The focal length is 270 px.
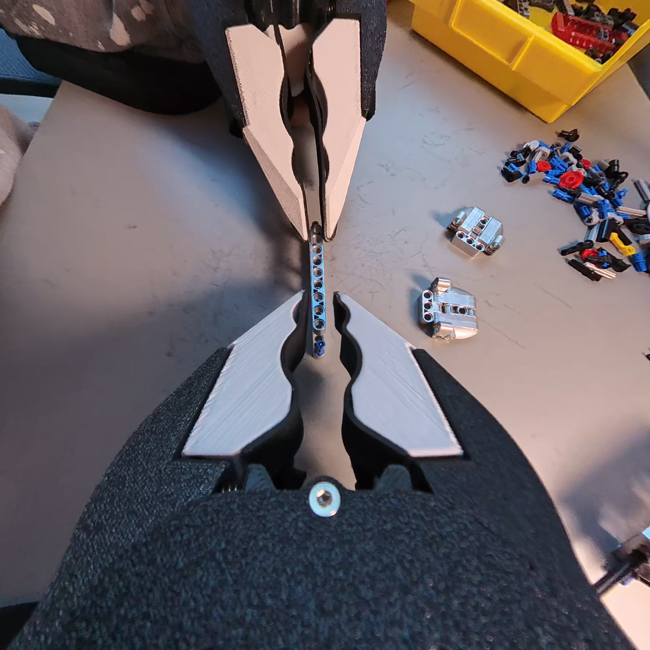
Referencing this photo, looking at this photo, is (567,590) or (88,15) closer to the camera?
(567,590)

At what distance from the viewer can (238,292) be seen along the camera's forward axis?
0.598 ft

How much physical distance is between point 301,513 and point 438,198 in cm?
24.4

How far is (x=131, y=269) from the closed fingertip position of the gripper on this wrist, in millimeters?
133

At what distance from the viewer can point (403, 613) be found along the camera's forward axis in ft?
0.13

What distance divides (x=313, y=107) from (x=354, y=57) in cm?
3.4

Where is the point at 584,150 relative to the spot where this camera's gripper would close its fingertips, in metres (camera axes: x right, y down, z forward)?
(0.248, -0.153, 0.108)

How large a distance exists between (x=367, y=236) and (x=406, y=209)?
0.04 metres

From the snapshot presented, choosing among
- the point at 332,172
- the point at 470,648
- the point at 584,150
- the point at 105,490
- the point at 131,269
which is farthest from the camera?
the point at 584,150

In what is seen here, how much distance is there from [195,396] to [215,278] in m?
0.12

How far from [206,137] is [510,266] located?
0.867 feet

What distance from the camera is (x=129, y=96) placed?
22.2 centimetres

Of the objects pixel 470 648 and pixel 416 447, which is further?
pixel 416 447

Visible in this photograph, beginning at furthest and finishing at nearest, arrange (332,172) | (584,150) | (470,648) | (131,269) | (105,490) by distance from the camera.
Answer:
(584,150)
(131,269)
(332,172)
(105,490)
(470,648)

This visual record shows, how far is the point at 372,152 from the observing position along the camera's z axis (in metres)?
0.24

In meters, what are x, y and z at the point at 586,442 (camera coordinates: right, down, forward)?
(0.162, 0.073, 0.169)

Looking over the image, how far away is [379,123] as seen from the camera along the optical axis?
0.25m

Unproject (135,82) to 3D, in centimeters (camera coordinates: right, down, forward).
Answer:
(-15.2, -19.5, 21.9)

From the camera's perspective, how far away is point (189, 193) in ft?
0.68

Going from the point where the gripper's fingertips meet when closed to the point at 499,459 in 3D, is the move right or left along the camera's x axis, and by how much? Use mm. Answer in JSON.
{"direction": "right", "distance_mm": 40}

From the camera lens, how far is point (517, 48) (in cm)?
23.8

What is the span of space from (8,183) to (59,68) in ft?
0.39

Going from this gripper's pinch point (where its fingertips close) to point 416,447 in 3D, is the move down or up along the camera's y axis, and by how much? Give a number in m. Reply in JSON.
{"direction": "down", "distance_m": 0.044}

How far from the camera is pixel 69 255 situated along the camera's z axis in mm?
180

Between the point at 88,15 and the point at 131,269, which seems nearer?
the point at 131,269

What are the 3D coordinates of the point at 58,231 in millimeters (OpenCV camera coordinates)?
(-181, -63, 185)

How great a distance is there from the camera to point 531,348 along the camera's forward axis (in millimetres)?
187
